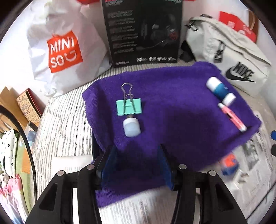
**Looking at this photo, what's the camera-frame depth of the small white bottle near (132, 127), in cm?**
15.3 centimetres.

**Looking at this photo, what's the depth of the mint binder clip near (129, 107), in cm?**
18.2 centimetres.

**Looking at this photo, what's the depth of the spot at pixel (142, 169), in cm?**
13.4 centimetres.

